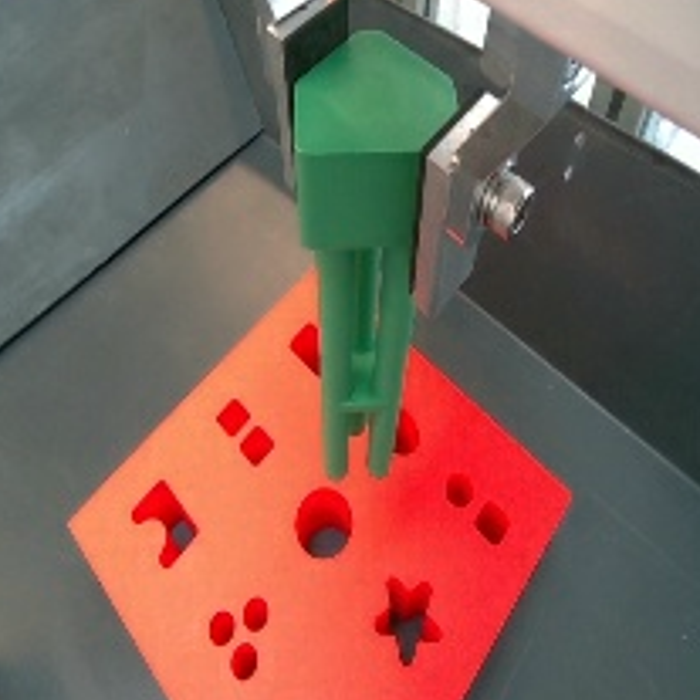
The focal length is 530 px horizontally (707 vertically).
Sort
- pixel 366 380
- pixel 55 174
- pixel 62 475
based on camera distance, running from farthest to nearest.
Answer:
pixel 55 174 > pixel 62 475 > pixel 366 380

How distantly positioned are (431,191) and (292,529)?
0.250m

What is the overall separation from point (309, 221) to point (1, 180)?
0.435m

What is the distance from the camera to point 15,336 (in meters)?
0.463

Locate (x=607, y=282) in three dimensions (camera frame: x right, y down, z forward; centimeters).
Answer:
(17.7, -3.5, 36.3)

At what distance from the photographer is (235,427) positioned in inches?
15.14

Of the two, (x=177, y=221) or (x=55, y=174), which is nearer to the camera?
(x=55, y=174)

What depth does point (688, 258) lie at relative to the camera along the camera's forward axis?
0.314 metres

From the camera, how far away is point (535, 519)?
1.082ft

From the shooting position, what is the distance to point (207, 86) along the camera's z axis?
54.6 cm

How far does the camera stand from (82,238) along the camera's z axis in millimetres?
485

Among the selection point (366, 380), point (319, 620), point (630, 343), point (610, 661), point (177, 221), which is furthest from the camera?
point (177, 221)

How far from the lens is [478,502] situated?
1.102 ft

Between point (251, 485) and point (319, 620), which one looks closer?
point (319, 620)

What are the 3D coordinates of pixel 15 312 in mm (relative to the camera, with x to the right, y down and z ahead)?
(-295, -25, 458)

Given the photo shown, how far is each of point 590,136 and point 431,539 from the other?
20.8 centimetres

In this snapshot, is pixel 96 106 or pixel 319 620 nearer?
pixel 319 620

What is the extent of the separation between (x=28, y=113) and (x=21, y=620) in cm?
31.6

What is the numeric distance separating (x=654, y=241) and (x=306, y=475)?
0.803ft

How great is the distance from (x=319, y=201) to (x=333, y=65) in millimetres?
28

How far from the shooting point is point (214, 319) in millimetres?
467

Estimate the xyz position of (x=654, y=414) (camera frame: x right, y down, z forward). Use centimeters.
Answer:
(22.4, 3.5, 38.8)

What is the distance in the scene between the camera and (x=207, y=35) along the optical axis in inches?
21.43
